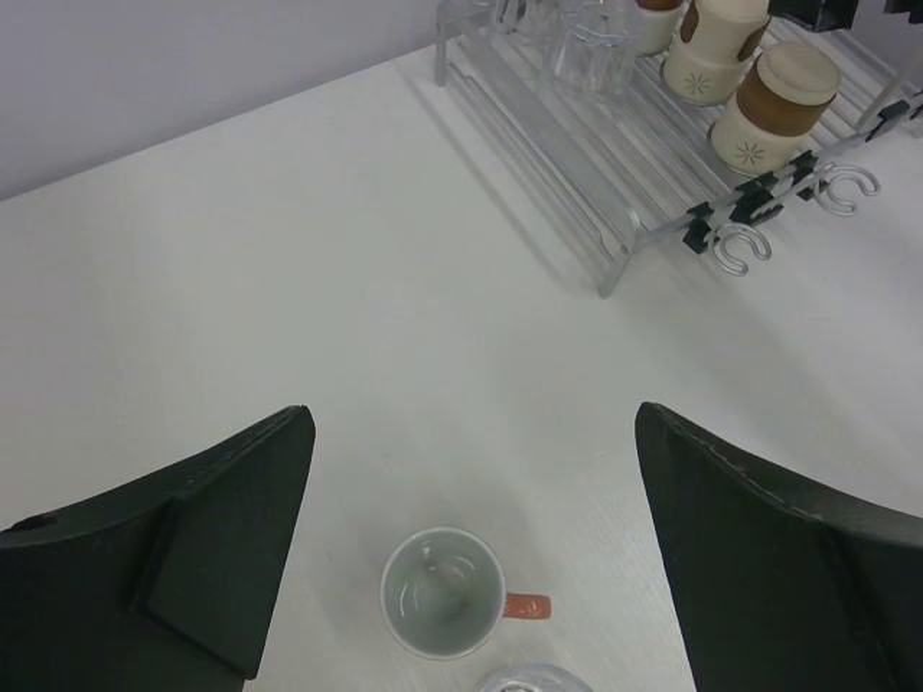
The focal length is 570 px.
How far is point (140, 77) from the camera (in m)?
0.484
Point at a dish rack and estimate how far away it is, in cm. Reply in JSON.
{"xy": [636, 176], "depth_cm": 54.7}
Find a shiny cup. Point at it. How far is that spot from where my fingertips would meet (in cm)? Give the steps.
Where the fingertips would meet: at (472, 419), depth ≈ 14.9 cm
Shiny cup: at (447, 599), depth ≈ 37.5 cm
Forward = object depth − fingertip depth = 37.5 − 14.9 = 22.6 cm
Right of the fingertips ≈ -1.5 cm
Down from the fingertips ≈ 15.0 cm
Distance = √(forward² + right² + down²) = √(22.6² + (-1.5)² + 15.0²) = 27.2 cm
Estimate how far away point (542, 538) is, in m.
0.400
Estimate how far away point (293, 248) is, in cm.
49.5
